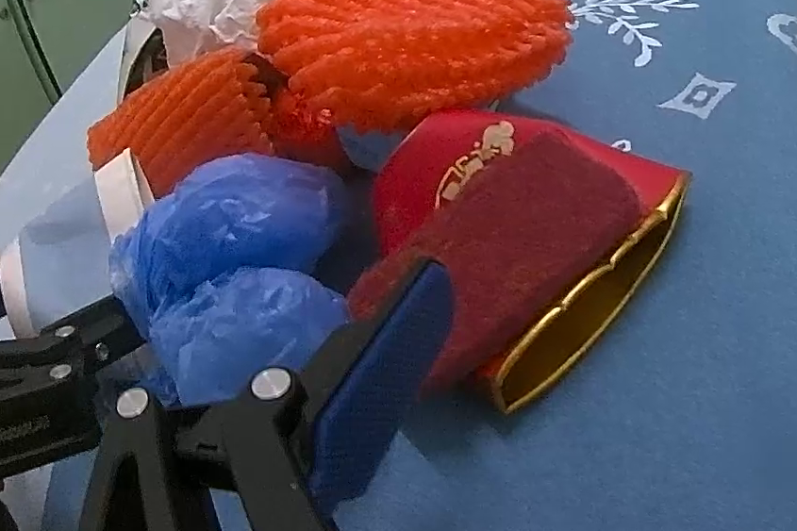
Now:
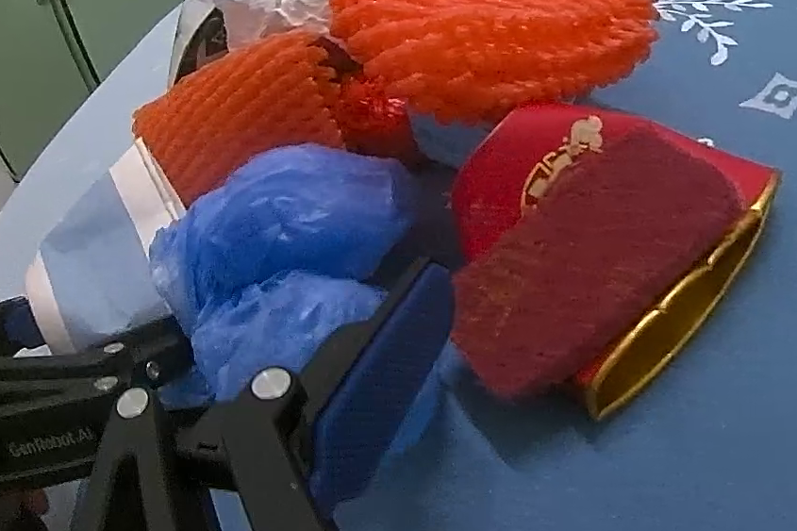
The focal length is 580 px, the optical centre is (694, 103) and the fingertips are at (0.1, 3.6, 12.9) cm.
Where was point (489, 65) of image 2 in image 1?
[399, 76]
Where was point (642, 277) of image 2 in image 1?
[543, 276]
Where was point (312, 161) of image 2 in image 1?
[254, 167]
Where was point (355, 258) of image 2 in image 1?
[295, 257]
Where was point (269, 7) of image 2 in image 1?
[203, 24]
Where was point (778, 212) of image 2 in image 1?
[689, 212]
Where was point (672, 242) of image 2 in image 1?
[572, 243]
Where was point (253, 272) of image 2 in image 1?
[203, 270]
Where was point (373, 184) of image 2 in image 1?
[309, 187]
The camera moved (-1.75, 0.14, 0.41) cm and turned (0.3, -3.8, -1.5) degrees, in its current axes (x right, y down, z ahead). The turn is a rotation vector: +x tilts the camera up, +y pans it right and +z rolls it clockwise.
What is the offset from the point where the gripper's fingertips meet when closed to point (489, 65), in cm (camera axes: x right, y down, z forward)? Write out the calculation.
In image 1: (399, 76)
Lens distortion: too large to triangulate
Estimated depth ≈ 15.0 cm
Right of the camera ≈ -5.6 cm
Down from the camera ≈ -1.0 cm
From the fingertips = (right, down, depth) - fingertips = (-5.6, -1.0, 15.0) - (0.1, 3.6, 12.9) = (-5.7, -4.6, 2.1) cm
Between the fingers? no
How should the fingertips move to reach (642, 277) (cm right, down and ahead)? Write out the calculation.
In image 1: (543, 276)
Lens distortion: too large to triangulate
Estimated depth ≈ 13.3 cm
Right of the camera = (x - centre x) × depth / focal length = (642 - 694) × 13.3 / 580 = -1.2 cm
Down from the camera = (y - centre y) × depth / focal length = (277 - 103) × 13.3 / 580 = 4.0 cm
From the fingertips = (right, down, depth) - fingertips = (-1.2, 4.0, 13.3) - (0.1, 3.6, 12.9) = (-1.3, 0.4, 0.4) cm
Between the fingers? yes
